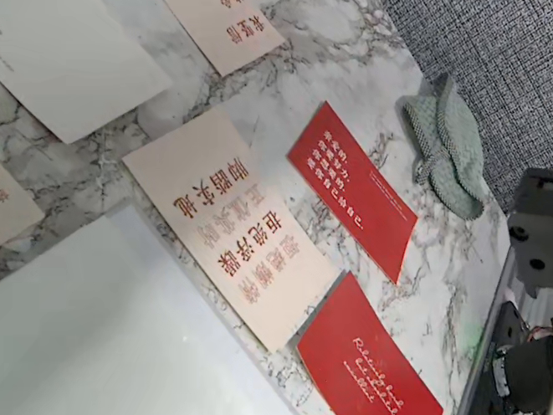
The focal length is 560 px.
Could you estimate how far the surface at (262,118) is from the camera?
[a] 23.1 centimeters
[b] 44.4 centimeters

b

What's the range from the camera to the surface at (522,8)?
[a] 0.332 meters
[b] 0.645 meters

b

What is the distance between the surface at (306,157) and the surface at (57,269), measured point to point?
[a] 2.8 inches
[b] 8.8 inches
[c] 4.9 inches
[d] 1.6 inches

b

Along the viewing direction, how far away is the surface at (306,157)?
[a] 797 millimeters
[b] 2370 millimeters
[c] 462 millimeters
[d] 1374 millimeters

c

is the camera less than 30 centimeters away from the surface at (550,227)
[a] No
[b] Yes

b

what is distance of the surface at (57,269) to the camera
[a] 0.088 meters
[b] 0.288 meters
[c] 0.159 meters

b

